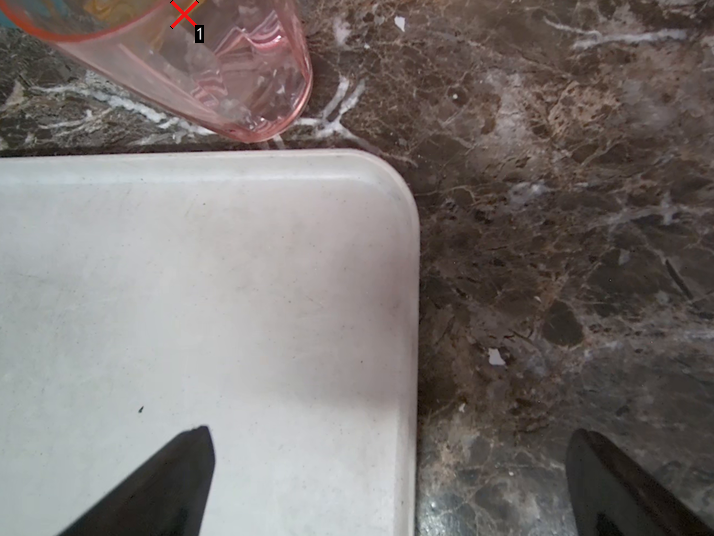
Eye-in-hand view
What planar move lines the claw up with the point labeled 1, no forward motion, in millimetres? About 58 mm to the left and 94 mm up.
